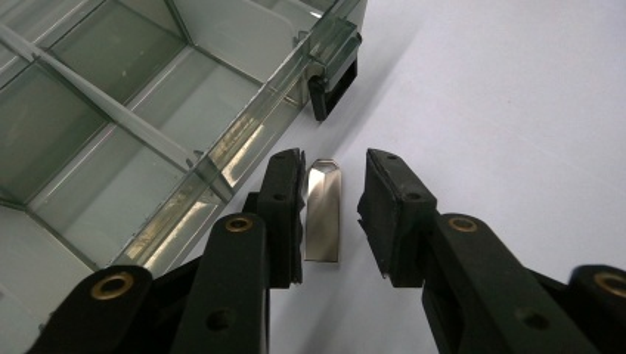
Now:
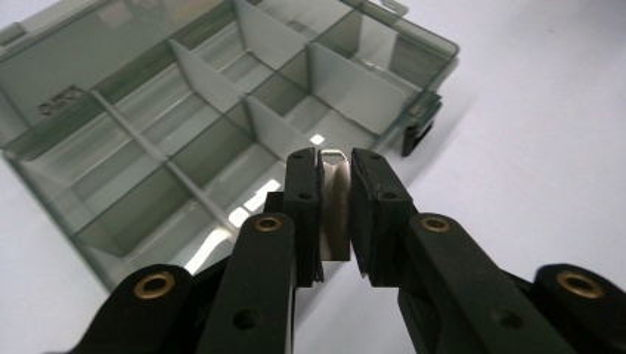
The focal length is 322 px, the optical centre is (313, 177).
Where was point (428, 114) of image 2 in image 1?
[340, 55]
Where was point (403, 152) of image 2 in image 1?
[316, 115]
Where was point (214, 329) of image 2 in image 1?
on the gripper
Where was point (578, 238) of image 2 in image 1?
[554, 208]
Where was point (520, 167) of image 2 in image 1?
[477, 118]
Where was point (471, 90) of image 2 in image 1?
[411, 19]
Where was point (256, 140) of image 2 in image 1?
[109, 119]
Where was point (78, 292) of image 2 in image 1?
out of view
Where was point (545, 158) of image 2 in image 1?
[509, 103]
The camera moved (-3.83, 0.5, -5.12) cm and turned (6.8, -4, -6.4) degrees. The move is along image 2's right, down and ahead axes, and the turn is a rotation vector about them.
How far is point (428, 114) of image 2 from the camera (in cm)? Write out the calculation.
Match in image 1: (340, 55)
Lens distortion: small
Corrected for the turn = (340, 55) rotated by (-6.8, 4, 6.4) degrees = (372, 101)
Shift in x = 372 - 428 = -56 px
Pixels from centre = 372 - 313 = 59 px
Depth = (focal length * move right - pixels from centre * move ahead) / shift = (322 * (-3.83) - 59 * (-5.12)) / (-56) = (-1233.26 - (-302.08)) / (-56) = -931.18 / (-56) = 16.6 cm
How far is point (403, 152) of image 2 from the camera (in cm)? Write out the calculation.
Match in image 1: (316, 115)
Lens distortion: small
Corrected for the turn = (316, 115) rotated by (-6.8, 4, 6.4) degrees = (343, 156)
Shift in x = 343 - 403 = -60 px
Pixels from centre = 343 - 313 = 30 px
Depth = (focal length * move right - pixels from centre * move ahead) / shift = (322 * (-3.83) - 30 * (-5.12)) / (-60) = (-1233.26 - (-153.6)) / (-60) = -1079.66 / (-60) = 18.0 cm
